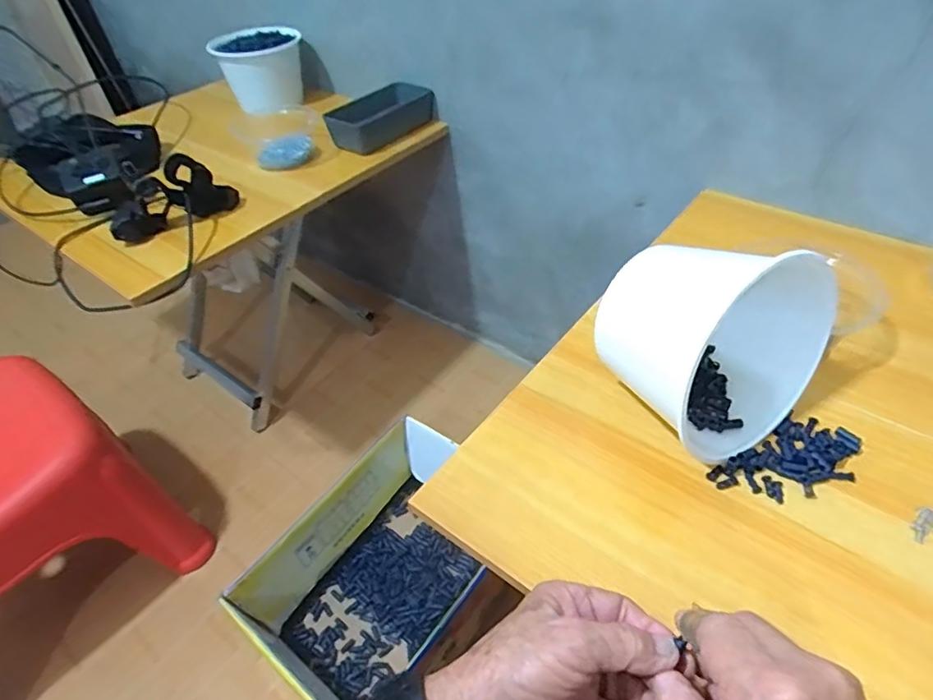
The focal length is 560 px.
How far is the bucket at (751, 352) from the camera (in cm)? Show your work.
Opposite edges: (593, 335), (831, 335)
Actual size ≈ 19.7 cm
Apparent size = 831 - 593 = 238 px
Distance = focal length · actual size / apparent size = 560 · 19.7 / 238 = 46.4 cm
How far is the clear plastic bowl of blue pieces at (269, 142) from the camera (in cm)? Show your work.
Opposite edges: (230, 129), (316, 129)
Actual size ≈ 13.7 cm
Apparent size = 316 - 230 = 86 px
Distance = focal length · actual size / apparent size = 560 · 13.7 / 86 = 89.2 cm
